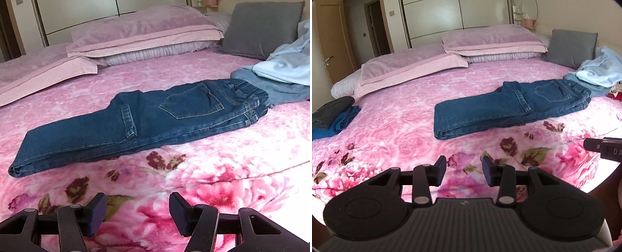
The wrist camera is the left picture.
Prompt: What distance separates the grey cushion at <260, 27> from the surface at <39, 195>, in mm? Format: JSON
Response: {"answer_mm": 994}

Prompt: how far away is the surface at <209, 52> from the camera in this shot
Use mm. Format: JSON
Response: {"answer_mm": 965}

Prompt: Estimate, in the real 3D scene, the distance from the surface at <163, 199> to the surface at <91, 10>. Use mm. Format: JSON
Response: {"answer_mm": 2279}

